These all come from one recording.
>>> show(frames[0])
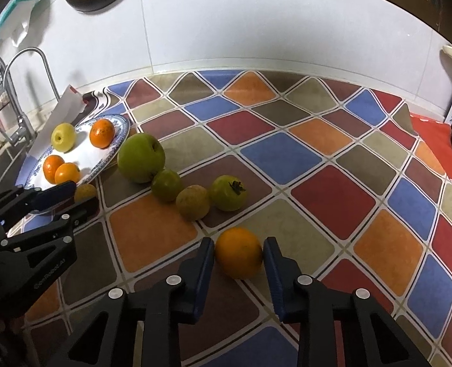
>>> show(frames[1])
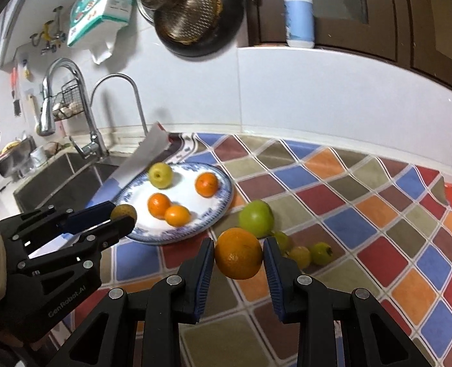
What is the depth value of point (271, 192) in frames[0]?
That's 17.4 centimeters.

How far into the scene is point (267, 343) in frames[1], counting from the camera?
Its depth is about 14.3 centimeters.

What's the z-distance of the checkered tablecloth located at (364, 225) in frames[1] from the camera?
24.6 centimeters.

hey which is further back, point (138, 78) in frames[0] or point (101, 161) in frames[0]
It would be point (138, 78) in frames[0].

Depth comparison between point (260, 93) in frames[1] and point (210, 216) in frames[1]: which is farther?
Point (260, 93) in frames[1] is more distant.

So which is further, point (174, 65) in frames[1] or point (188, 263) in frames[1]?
I think point (174, 65) in frames[1].

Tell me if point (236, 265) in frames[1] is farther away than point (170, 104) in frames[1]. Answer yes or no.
No

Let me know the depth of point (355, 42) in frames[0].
I'd estimate 23.3 centimeters.

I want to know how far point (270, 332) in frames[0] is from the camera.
Around 9.8 centimeters.

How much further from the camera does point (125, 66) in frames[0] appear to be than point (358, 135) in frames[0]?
Something like 10.4 centimeters.

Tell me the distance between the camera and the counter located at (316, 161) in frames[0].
19.9 centimeters, roughly.

